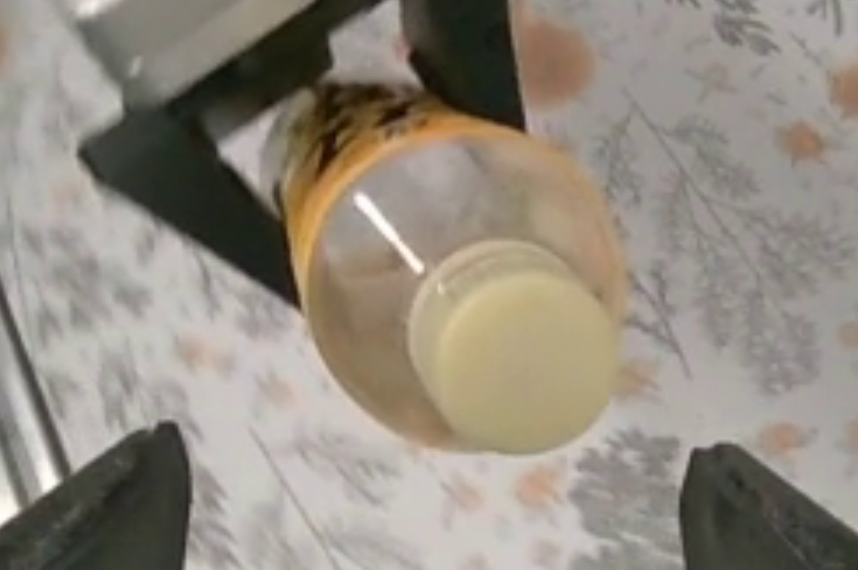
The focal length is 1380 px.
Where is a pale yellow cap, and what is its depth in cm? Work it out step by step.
Position in the image: (516, 347)
Edges: (445, 264), (581, 433)
Size in pixels = sqrt((581 - 445)^2 + (433 - 264)^2) = 217 px
Real size: about 3.4 cm
Depth = focal length * real size / size in pixels = 1380 * 3.4 / 217 = 21.6 cm
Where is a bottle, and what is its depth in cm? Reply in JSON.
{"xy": [460, 267], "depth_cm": 21.5}
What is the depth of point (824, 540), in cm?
10.8
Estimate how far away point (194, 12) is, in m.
0.228
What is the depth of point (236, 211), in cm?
31.2
